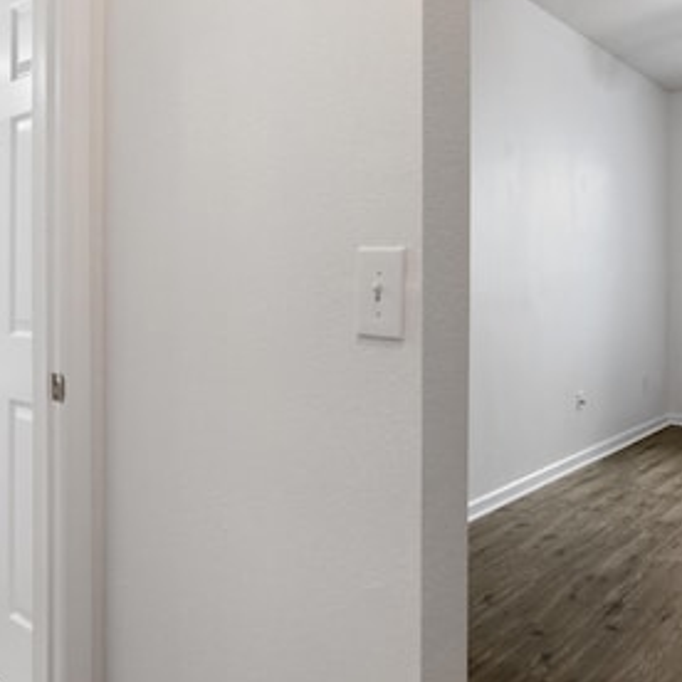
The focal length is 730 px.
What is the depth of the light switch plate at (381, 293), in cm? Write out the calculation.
Edge pixels: (382, 246), (381, 340)
True size ≈ 13.3 cm
Size in pixels = sqrt((382 - 381)^2 + (340 - 246)^2) = 94 px
Depth = focal length * true size / size in pixels = 730 * 13.3 / 94 = 103.3 cm
